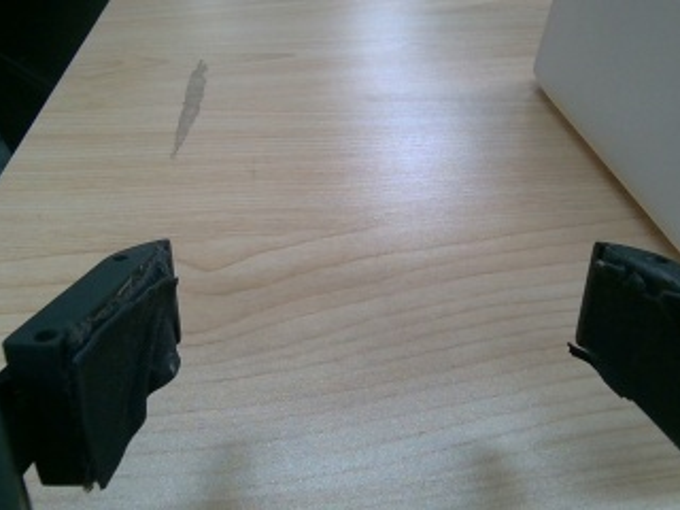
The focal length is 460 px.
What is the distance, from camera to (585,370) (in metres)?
0.134

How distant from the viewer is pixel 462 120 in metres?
0.227

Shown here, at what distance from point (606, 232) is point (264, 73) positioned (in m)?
0.189

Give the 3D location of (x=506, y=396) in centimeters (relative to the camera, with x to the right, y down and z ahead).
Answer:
(4.6, 3.9, 12.8)

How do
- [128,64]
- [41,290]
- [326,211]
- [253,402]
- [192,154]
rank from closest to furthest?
1. [253,402]
2. [41,290]
3. [326,211]
4. [192,154]
5. [128,64]

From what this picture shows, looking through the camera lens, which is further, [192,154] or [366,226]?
[192,154]

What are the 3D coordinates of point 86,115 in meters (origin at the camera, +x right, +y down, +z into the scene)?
(-0.125, -0.069, 0.224)

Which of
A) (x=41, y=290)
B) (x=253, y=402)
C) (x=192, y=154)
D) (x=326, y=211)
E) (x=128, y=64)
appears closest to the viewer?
(x=253, y=402)

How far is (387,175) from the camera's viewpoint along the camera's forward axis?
19.6 cm

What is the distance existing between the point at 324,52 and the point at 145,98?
109 millimetres

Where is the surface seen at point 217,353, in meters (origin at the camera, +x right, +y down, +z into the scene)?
(-0.036, 0.029, 0.135)

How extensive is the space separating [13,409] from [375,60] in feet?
0.845

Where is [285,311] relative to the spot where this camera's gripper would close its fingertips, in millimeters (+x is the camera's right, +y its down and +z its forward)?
(-25, 10, 32)

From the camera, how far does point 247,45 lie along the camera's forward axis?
0.283m

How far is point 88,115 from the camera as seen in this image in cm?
22.4

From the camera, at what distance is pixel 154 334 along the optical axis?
3.25 inches

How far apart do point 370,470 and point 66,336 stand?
0.081 metres

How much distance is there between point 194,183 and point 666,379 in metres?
0.168

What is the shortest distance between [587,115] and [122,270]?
20.5 cm

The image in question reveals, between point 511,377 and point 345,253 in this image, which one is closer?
point 511,377

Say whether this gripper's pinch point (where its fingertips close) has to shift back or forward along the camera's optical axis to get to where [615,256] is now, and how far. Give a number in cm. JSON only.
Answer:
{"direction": "back", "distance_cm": 2.8}

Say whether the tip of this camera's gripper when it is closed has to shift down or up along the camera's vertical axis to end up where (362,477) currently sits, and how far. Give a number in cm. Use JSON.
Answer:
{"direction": "down", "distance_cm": 4.7}

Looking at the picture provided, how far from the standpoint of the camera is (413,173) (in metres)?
0.197

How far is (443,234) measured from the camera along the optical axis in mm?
171

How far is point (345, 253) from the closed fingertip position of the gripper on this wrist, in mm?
51

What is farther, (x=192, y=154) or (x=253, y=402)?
(x=192, y=154)

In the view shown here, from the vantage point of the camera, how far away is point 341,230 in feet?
0.564
